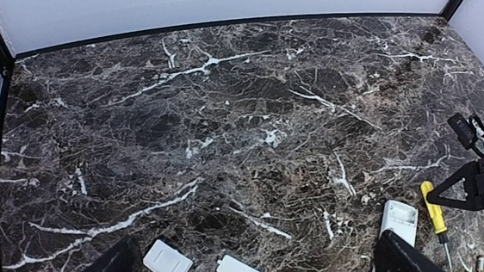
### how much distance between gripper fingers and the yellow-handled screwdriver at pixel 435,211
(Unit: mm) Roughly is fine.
roughly 383 millimetres

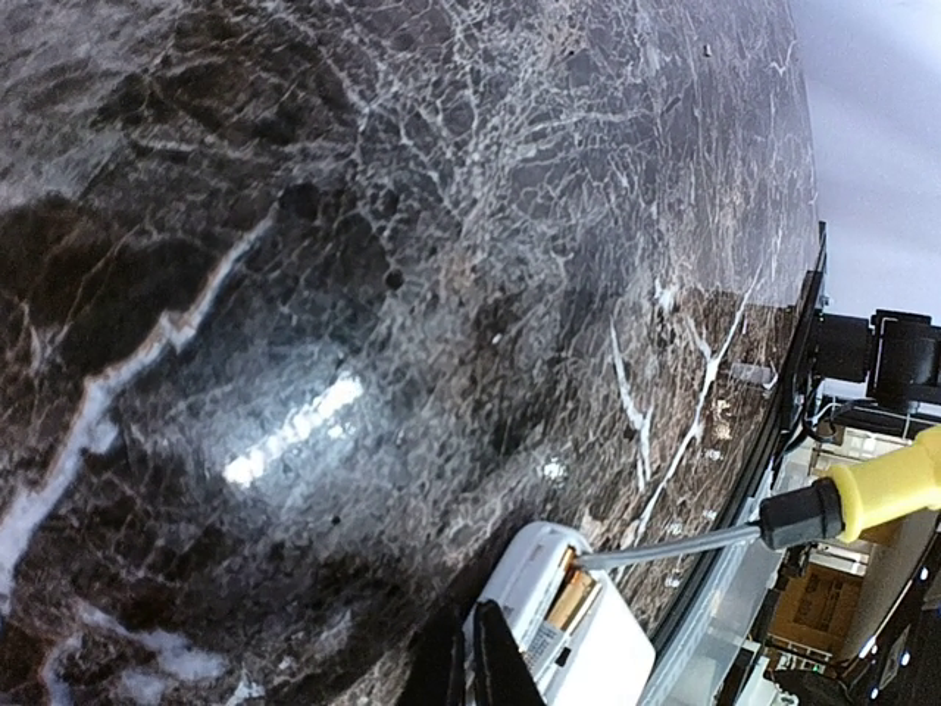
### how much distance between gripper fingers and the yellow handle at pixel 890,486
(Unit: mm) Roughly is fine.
roughly 98 millimetres

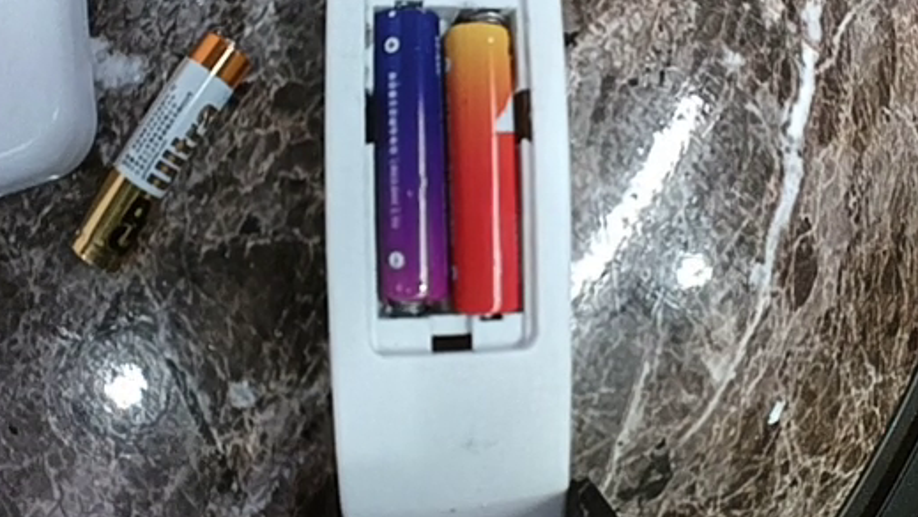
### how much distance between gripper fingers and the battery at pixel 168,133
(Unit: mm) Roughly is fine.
roughly 78 millimetres

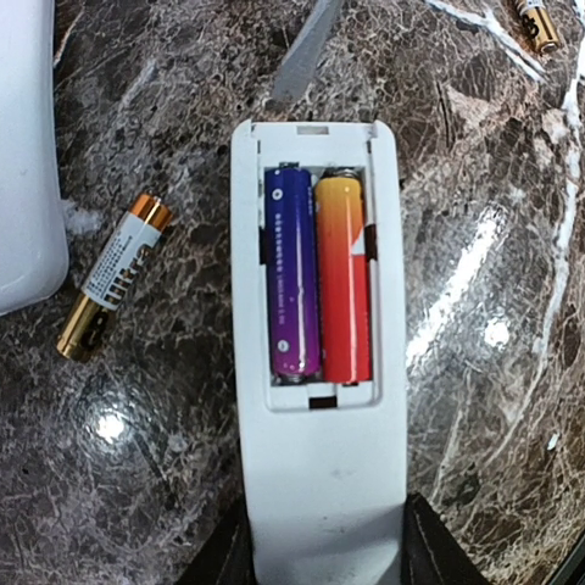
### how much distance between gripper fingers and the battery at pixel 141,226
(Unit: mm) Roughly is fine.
roughly 82 millimetres

